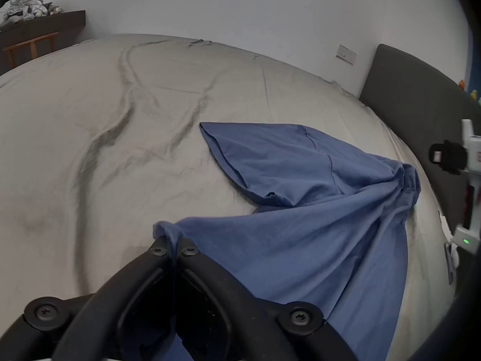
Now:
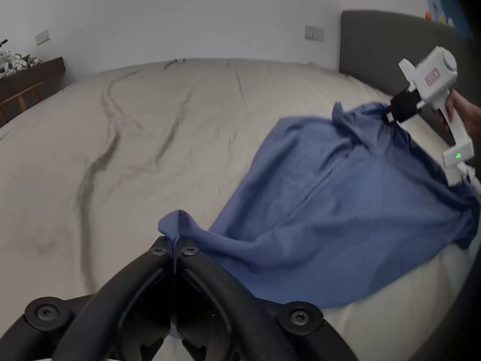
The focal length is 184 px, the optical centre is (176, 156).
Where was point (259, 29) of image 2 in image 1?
[293, 33]
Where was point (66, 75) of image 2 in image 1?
[85, 30]
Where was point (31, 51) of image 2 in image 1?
out of view
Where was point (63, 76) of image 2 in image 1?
[82, 30]
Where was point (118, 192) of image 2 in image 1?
[125, 176]
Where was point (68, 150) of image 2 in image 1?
[74, 113]
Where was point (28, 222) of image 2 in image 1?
[19, 189]
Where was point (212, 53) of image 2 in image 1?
[240, 44]
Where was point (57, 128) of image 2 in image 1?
[66, 85]
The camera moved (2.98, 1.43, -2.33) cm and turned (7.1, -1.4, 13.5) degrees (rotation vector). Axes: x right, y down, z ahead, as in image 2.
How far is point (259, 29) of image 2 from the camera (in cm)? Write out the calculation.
Match in image 1: (293, 33)
Lens distortion: too large to triangulate
Estimated depth ≈ 96.8 cm
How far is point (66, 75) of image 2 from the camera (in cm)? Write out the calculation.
Match in image 1: (85, 30)
Lens distortion: too large to triangulate
Estimated depth ≈ 132.4 cm
